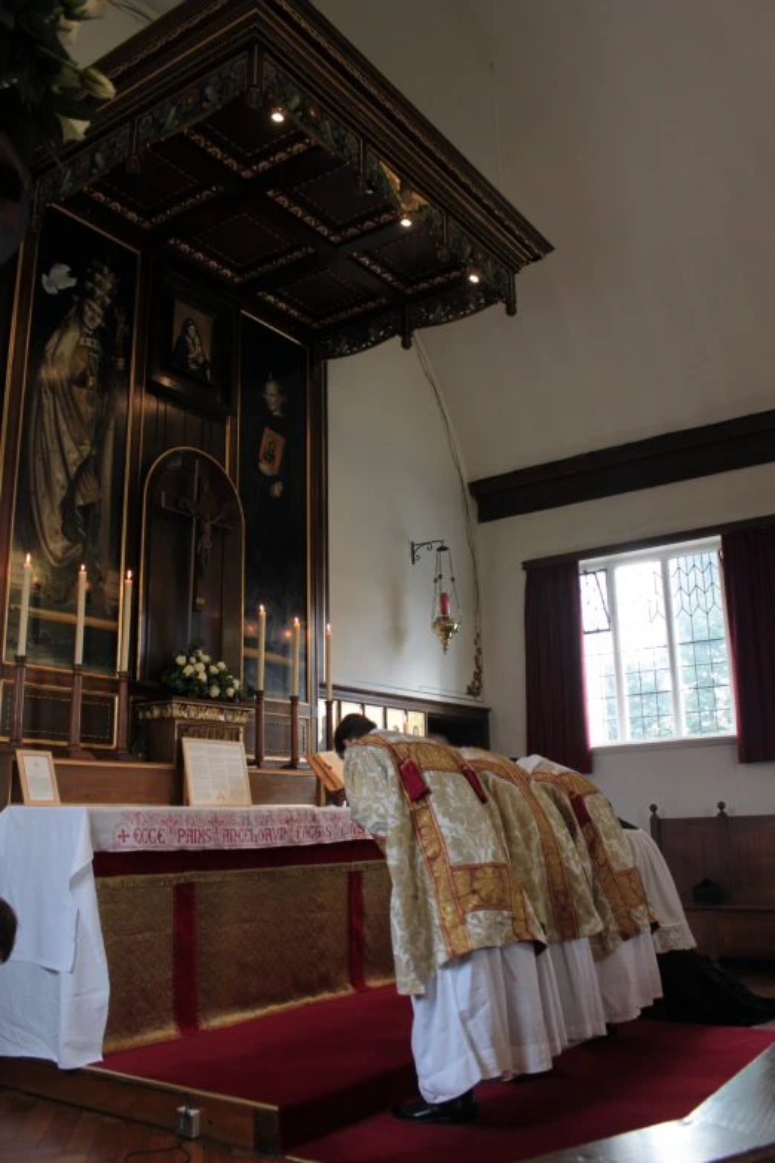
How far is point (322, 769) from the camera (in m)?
5.535
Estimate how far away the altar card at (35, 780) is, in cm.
510.9
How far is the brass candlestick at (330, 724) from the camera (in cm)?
701.2
